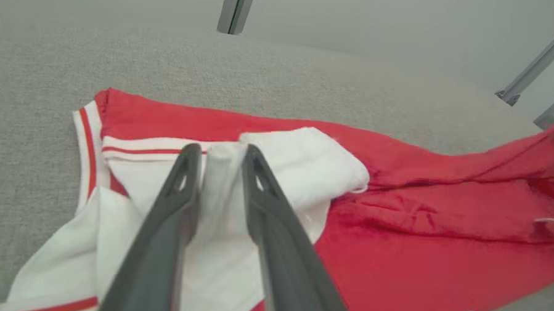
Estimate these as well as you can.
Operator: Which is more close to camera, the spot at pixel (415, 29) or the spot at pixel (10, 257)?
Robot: the spot at pixel (10, 257)
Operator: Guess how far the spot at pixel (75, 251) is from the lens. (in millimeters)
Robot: 118 mm
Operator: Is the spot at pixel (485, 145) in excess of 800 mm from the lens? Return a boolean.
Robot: false
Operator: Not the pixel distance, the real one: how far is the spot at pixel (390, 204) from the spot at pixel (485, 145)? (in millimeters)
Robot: 229 mm
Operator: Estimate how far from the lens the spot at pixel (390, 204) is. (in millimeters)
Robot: 214 mm
